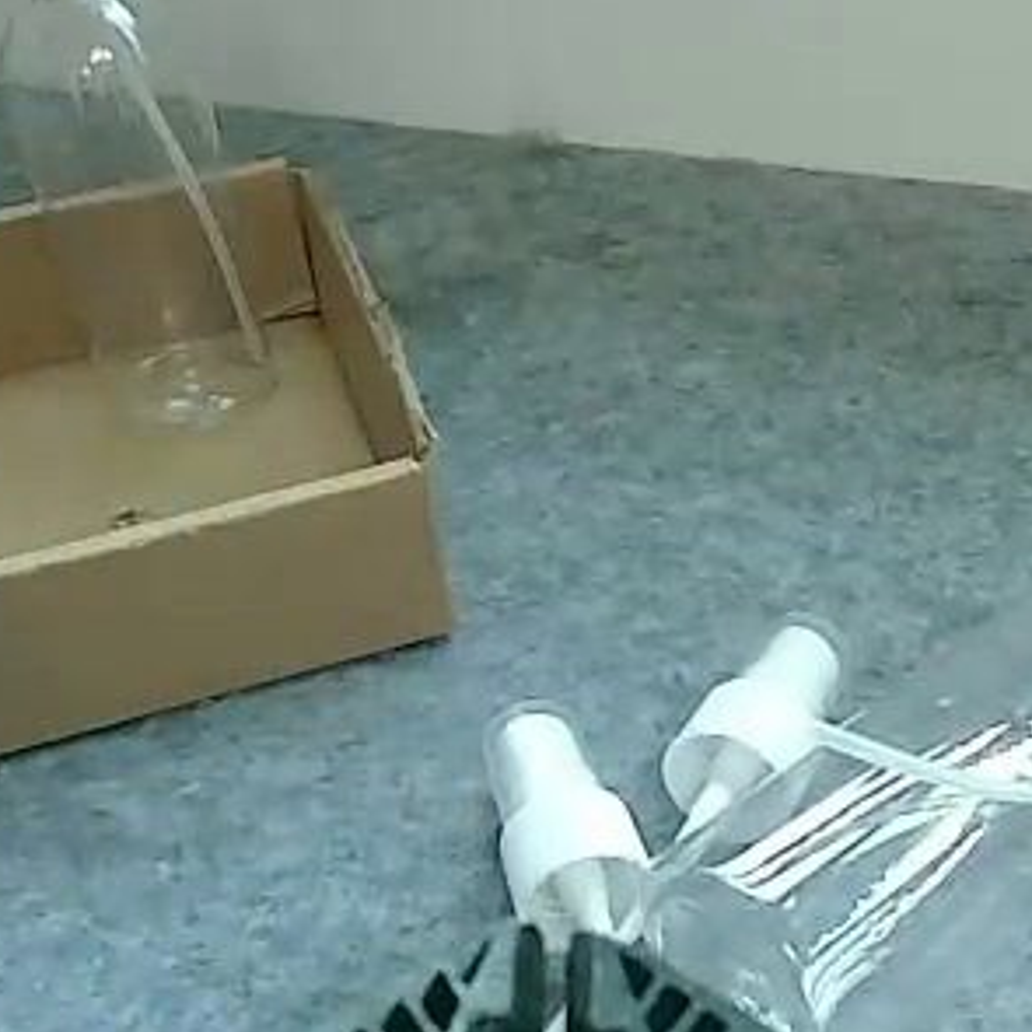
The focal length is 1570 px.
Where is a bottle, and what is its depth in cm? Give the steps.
Pixel: (117, 145)
Endpoints: (18, 146), (180, 91)
Apparent size = √((180 − 18)² + (146 − 91)²) = 171 px
True size ≈ 3.6 cm
Depth = focal length × true size / apparent size = 1570 × 3.6 / 171 = 33.1 cm
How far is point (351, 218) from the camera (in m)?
0.465
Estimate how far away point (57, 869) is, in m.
0.277
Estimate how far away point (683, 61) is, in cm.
46.4
